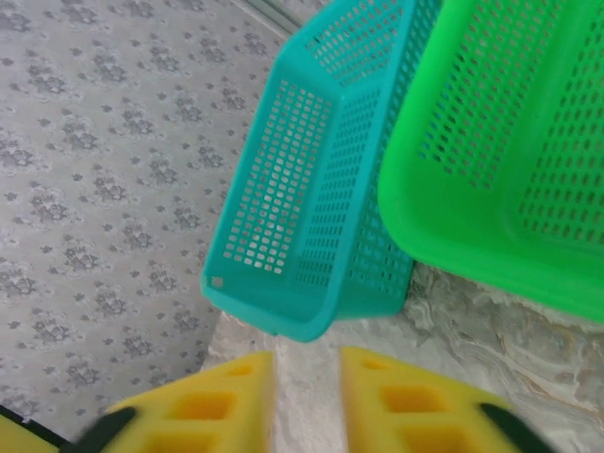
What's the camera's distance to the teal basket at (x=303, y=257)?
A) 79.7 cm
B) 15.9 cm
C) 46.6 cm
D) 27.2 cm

C)

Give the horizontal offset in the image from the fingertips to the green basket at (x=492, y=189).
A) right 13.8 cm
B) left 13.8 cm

A)

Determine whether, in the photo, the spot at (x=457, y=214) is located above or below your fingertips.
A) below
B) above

B)

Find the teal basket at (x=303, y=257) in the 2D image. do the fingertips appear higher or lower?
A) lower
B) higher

A)

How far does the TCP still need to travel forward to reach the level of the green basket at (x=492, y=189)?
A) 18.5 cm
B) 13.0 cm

A)

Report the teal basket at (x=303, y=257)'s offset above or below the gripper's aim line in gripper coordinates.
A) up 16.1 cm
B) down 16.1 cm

B)

